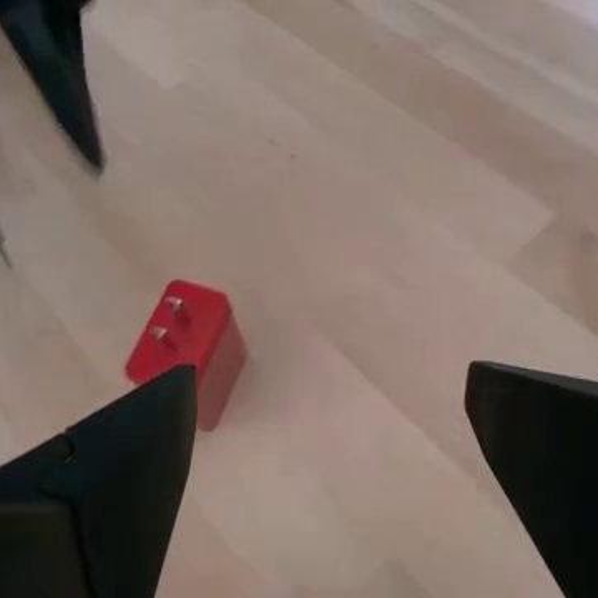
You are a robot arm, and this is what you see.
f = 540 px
> Would the gripper still be short of the red block located at column 188, row 334 after advancing 16 cm in the direction it points?
No
> Left or right: where is the red block located at column 188, row 334 relative to the jaws?
Left
